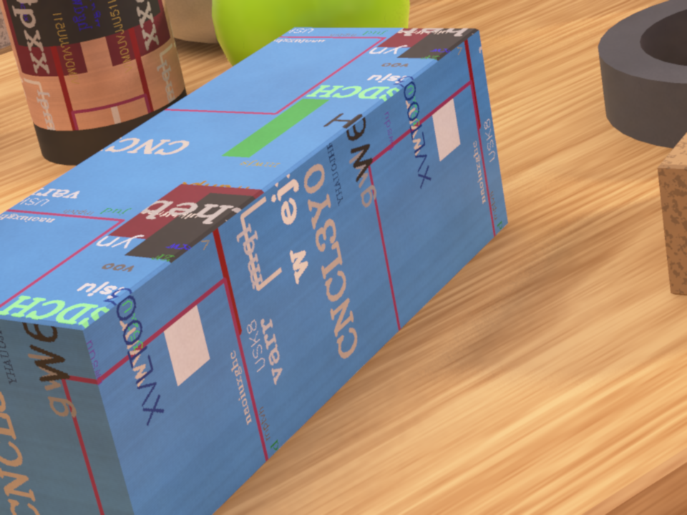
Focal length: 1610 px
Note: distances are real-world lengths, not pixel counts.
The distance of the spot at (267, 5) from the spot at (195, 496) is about twenty-seven centimetres.
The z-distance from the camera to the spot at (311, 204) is forty-one centimetres.
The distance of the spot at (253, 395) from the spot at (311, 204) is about five centimetres.
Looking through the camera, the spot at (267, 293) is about forty centimetres away.
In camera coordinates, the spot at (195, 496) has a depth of thirty-eight centimetres.
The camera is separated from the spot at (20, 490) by thirty-eight centimetres.
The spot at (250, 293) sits thirty-nine centimetres from the camera.
